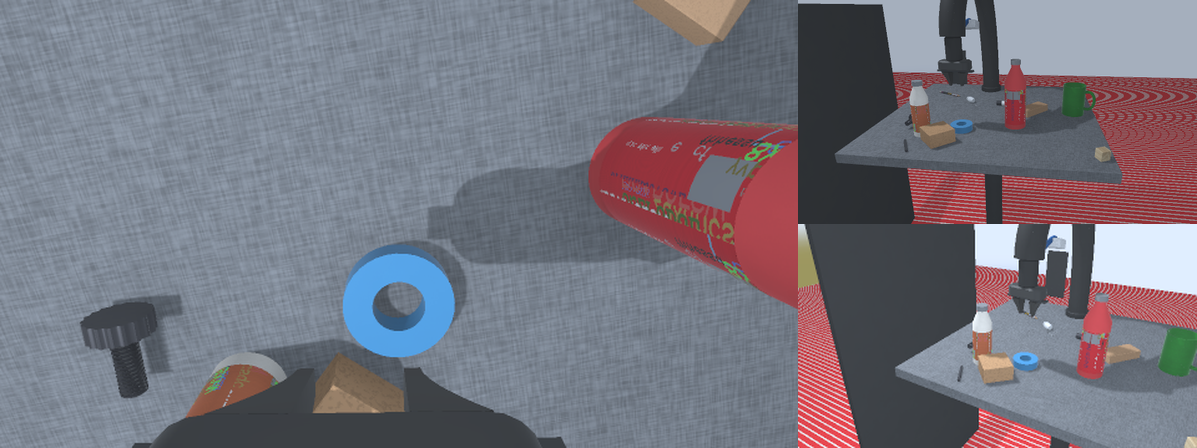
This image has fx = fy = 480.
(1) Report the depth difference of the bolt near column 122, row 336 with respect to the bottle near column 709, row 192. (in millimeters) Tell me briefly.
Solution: The bolt near column 122, row 336 sits 81 millimeters further back.
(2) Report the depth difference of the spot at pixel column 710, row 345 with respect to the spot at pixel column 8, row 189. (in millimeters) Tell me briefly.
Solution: The spot at pixel column 710, row 345 sits 47 millimeters further back.
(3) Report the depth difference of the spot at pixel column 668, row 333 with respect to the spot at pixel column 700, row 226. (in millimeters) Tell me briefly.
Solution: The spot at pixel column 668, row 333 sits 130 millimeters further back.
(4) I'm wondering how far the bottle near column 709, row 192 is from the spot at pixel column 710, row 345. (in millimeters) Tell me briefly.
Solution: Around 191 millimeters, point to point.
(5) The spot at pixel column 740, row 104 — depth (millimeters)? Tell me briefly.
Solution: Approximately 290 millimeters.
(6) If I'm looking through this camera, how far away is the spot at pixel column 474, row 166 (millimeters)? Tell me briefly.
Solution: It's 292 millimeters away.
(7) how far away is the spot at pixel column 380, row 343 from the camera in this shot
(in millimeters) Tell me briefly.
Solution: 297 millimeters or so.
